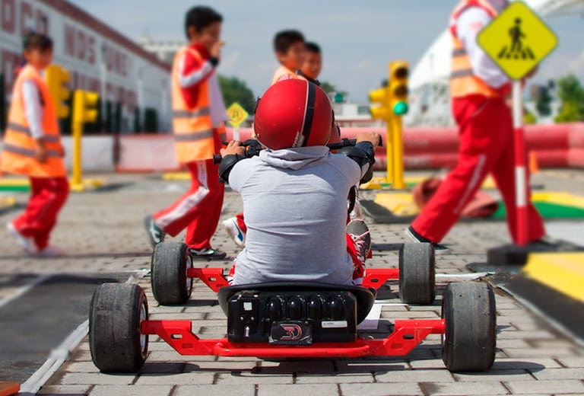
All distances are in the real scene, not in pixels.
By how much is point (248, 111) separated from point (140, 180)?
751 inches

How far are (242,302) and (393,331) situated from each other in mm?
608

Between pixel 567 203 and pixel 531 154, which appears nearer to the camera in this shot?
pixel 567 203

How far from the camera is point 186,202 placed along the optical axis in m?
4.44

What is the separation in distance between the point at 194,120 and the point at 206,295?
4.82 feet

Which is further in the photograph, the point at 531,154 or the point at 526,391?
the point at 531,154

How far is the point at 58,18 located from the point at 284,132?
45.1 m

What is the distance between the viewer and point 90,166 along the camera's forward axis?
29250mm

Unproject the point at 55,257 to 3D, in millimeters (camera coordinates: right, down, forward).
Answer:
(-2120, 536, 7633)

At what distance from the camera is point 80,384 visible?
10.1 feet

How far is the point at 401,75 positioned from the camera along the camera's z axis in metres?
12.2

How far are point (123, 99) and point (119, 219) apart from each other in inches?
2119

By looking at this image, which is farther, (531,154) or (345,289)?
(531,154)

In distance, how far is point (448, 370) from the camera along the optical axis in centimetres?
319

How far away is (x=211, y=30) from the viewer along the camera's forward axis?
5.68 meters

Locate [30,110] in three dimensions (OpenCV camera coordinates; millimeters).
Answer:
(-2335, -783, 7578)

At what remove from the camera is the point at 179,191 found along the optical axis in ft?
56.3

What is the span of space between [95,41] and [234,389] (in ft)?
175

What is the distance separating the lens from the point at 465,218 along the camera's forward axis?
10.0 metres

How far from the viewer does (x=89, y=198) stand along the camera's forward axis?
16.5 metres

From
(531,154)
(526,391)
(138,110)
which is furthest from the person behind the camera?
(138,110)

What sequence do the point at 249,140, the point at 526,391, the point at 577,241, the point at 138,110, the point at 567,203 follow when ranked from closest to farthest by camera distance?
1. the point at 526,391
2. the point at 249,140
3. the point at 577,241
4. the point at 567,203
5. the point at 138,110

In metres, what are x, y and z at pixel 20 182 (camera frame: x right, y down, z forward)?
(-6.48, -0.37, 20.31)
